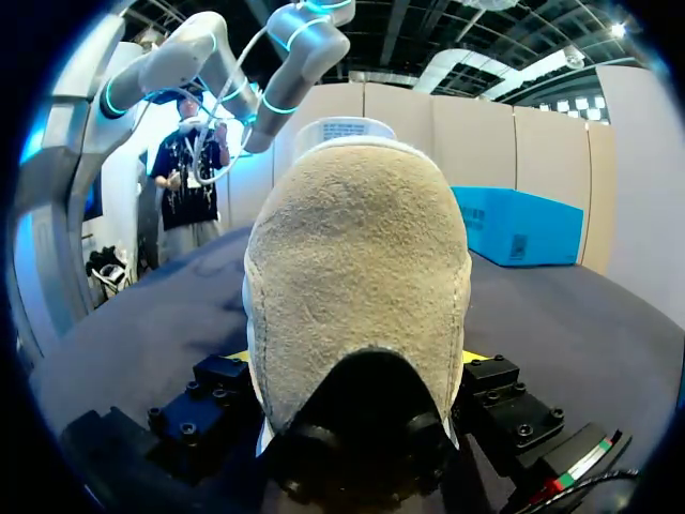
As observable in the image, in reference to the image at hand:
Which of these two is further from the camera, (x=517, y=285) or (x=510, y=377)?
(x=517, y=285)

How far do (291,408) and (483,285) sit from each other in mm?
293

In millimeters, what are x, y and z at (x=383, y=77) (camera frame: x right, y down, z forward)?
(517, -3667, 3303)

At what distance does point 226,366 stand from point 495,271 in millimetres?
383

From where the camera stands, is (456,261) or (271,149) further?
(271,149)

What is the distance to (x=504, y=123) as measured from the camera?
4.816 feet

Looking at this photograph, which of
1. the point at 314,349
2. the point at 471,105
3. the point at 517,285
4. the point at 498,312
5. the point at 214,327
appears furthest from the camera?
the point at 471,105

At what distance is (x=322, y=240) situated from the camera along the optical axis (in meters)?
0.064

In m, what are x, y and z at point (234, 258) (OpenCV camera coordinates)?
(-0.223, -0.009, 0.367)

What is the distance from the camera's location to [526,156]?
4.851 ft

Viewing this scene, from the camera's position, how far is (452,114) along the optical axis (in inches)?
62.40

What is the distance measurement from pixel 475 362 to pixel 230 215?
1893mm

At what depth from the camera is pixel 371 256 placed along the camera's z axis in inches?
2.51

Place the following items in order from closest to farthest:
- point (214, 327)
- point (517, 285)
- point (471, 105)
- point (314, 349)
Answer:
point (314, 349) → point (214, 327) → point (517, 285) → point (471, 105)

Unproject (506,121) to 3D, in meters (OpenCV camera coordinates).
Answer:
(1.405, -1.336, 1.453)

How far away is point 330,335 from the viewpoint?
0.060 m

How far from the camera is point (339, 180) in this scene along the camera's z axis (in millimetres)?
64

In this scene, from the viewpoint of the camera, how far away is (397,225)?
6.5cm

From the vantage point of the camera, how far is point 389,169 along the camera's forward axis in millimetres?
65

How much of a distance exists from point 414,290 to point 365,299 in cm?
1.5

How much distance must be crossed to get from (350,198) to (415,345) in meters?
0.047

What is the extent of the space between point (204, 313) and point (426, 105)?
2.216 m
